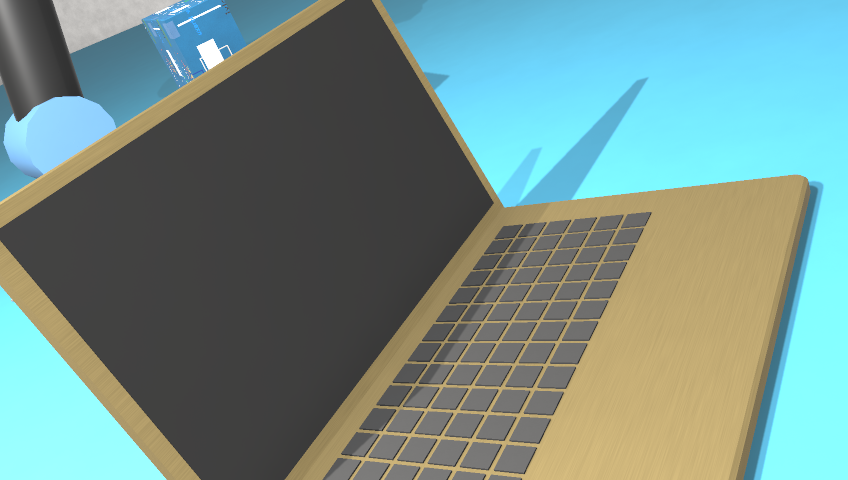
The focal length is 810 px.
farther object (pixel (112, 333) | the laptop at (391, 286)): The laptop at (391, 286)
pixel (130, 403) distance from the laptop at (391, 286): 19 cm
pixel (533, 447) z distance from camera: 38 cm
